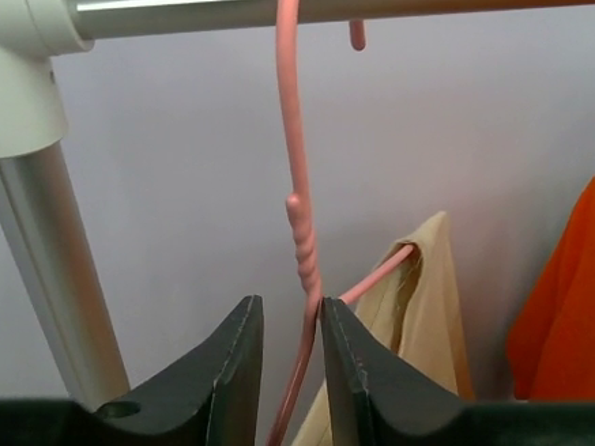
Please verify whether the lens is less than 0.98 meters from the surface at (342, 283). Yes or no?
Yes
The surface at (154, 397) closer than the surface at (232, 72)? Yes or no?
Yes
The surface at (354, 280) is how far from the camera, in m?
0.446 meters.
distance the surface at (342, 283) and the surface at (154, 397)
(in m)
Estimated: 0.371 meters.
